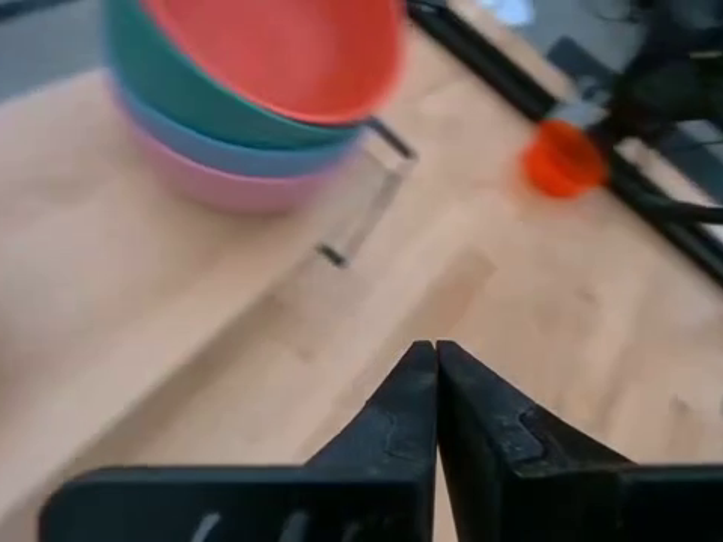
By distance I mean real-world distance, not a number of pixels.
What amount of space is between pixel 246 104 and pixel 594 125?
0.662 metres

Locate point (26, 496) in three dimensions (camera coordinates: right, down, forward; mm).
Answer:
(-151, 102, 227)

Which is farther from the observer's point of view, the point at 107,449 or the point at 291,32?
the point at 107,449

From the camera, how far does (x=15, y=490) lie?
22.6 centimetres

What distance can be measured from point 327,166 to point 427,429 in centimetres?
22.9

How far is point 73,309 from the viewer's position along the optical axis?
269mm

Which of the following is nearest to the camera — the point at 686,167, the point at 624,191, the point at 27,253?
the point at 27,253

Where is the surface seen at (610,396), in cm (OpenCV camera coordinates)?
(29.1, 14.7, 54.8)

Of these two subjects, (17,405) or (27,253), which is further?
(27,253)

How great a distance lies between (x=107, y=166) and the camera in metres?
0.314

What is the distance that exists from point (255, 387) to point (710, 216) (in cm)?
67.8

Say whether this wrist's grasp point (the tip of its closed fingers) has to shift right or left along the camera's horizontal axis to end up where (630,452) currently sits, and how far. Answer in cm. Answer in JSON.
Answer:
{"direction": "right", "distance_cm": 28.3}

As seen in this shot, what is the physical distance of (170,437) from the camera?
38.5cm

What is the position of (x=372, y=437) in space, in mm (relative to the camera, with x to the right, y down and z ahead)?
(1, 21, 61)

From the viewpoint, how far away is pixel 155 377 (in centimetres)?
26.7

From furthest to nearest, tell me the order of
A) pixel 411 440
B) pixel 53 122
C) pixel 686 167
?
1. pixel 686 167
2. pixel 53 122
3. pixel 411 440

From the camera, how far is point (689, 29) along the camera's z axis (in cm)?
41.3

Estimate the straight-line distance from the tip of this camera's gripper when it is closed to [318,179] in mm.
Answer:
194

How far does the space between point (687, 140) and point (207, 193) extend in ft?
3.096

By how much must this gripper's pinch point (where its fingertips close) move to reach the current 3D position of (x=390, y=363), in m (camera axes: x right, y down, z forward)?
(0.012, 0.071, 0.368)

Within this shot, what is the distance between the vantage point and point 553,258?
622 millimetres

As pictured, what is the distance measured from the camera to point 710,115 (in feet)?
1.508

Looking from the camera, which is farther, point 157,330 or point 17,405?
point 157,330

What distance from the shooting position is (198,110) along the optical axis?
229mm

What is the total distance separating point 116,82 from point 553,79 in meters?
0.756

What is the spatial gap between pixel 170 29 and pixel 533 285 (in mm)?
492

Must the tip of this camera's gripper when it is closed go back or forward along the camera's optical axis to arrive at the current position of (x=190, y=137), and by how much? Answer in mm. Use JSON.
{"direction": "forward", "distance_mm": 127}
